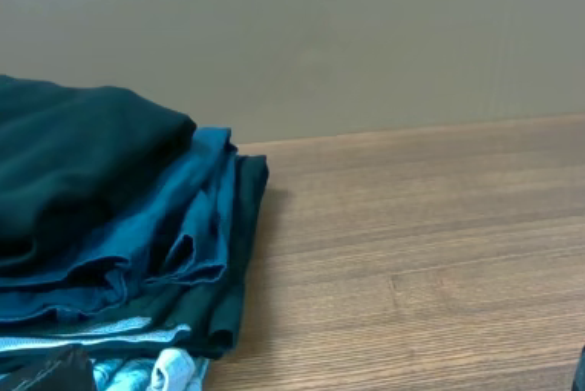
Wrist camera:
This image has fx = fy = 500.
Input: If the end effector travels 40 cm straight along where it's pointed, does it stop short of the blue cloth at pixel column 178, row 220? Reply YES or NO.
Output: NO
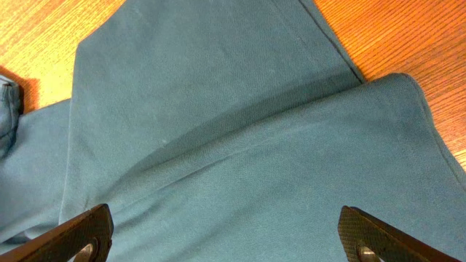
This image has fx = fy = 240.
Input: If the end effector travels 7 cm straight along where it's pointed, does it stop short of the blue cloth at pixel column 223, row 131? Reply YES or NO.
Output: YES
